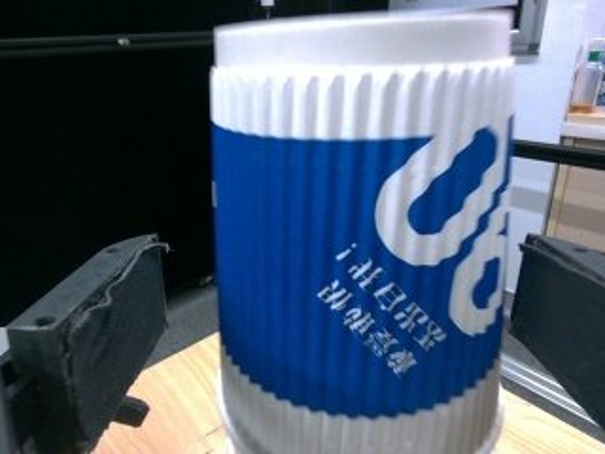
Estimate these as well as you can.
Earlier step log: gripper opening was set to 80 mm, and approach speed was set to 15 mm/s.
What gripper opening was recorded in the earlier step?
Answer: The gripper opening was recorded as 80 mm.
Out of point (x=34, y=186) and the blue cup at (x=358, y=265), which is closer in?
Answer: blue cup at (x=358, y=265)
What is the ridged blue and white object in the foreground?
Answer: A paper cup
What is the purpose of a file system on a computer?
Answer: A file system organizes how data is stored, named and retrieved on a storage device.
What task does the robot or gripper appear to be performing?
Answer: The gripper appears to be positioning itself to grasp an object placed between its fingers.
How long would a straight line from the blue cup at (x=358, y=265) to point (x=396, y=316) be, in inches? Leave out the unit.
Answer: 0.5
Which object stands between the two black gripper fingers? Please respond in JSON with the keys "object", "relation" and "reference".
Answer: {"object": "blue and white paper cup", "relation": "between", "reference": "black gripper fingers"}
